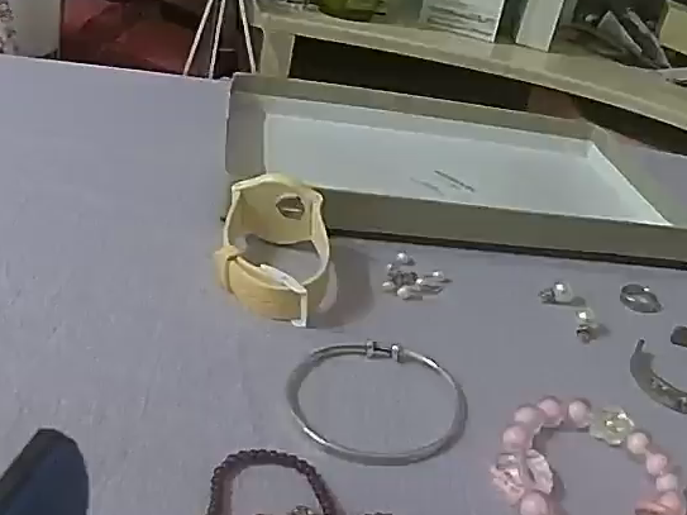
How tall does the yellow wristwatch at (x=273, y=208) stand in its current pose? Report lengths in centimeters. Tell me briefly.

It's 3.5 cm tall.

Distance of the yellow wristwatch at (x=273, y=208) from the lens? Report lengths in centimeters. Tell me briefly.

It's 38.7 cm away.

